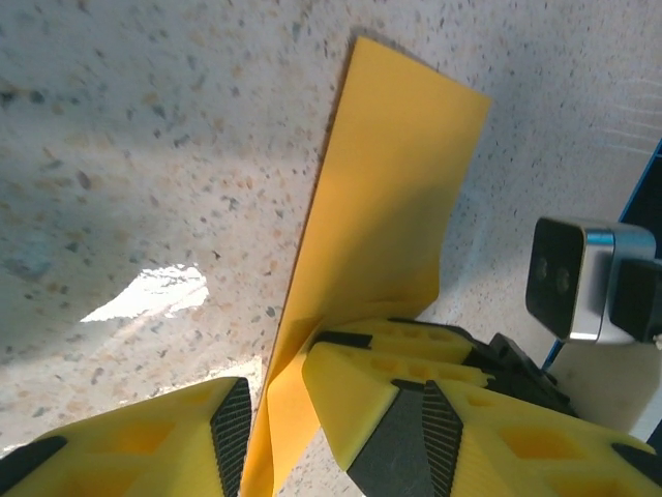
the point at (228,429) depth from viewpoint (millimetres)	78
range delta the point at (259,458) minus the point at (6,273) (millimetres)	92
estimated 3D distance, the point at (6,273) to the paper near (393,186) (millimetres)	122
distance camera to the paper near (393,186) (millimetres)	157
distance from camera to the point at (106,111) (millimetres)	80
